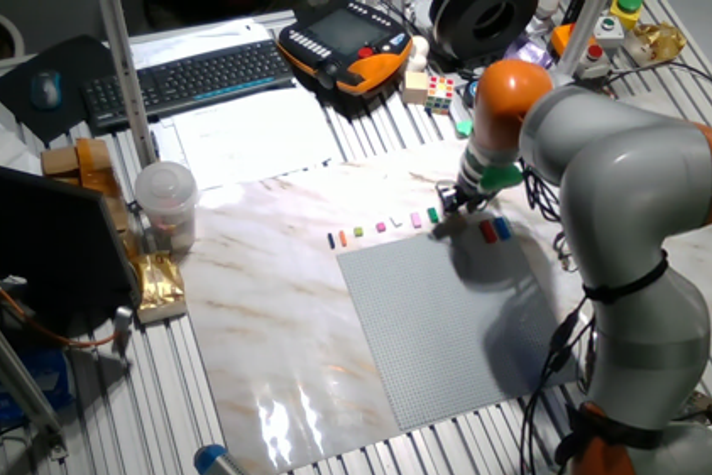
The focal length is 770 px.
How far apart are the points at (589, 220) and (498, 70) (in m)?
0.419
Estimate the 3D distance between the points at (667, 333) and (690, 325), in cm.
3.0
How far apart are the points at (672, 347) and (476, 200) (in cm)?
71.9
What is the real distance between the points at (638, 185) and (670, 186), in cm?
3.6
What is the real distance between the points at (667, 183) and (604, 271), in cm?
12.0
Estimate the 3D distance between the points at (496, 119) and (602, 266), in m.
0.400
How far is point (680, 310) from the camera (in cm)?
90.0
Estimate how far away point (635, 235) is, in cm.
86.7
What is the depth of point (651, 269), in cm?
88.5
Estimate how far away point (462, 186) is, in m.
1.460
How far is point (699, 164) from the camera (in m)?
0.854
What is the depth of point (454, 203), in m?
1.541
